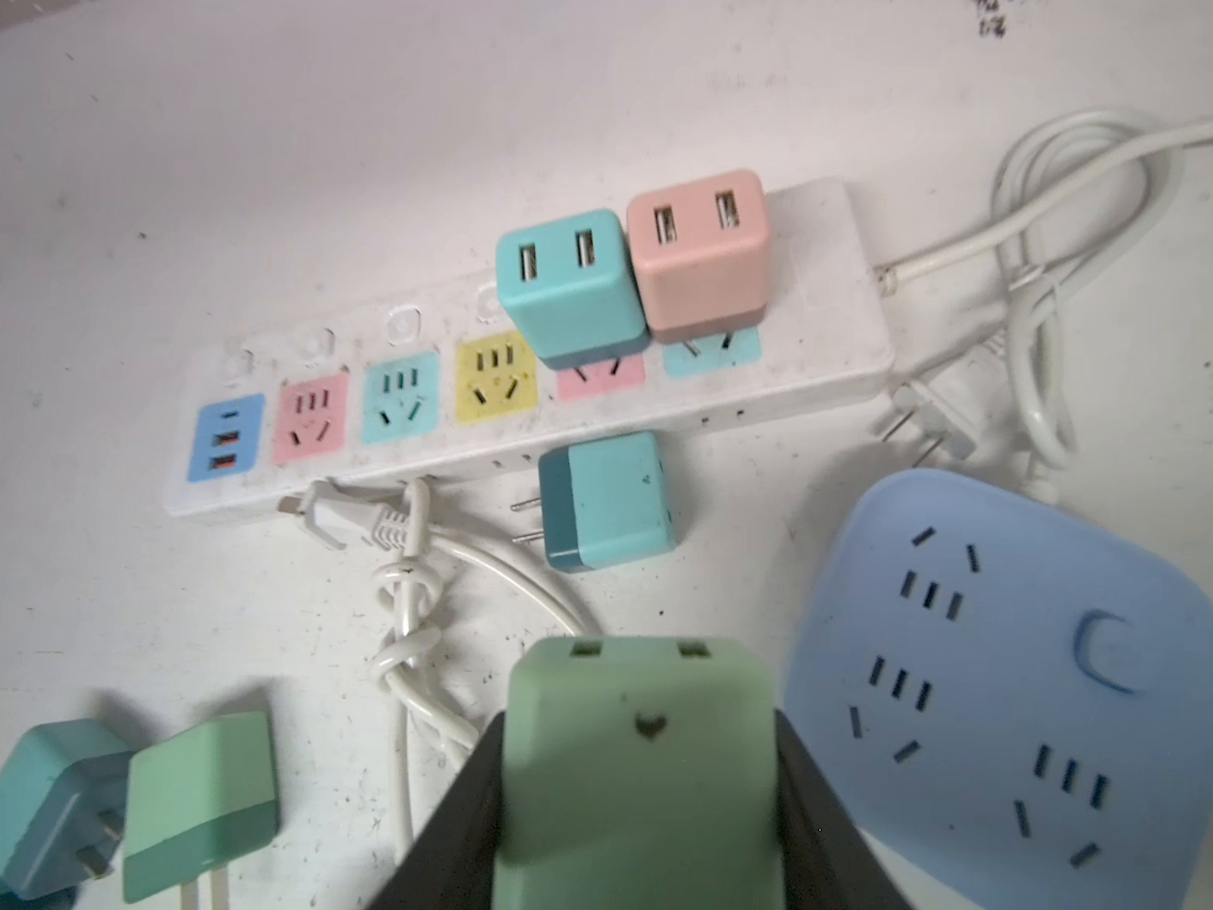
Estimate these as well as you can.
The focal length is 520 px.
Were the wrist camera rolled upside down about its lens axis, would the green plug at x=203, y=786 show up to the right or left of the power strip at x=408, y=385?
Right
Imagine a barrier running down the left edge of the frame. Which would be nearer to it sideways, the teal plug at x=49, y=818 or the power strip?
The teal plug
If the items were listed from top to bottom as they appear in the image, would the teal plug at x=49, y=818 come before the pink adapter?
No
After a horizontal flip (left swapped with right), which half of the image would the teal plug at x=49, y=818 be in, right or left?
Right
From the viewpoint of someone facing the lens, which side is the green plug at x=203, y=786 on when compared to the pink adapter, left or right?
Right
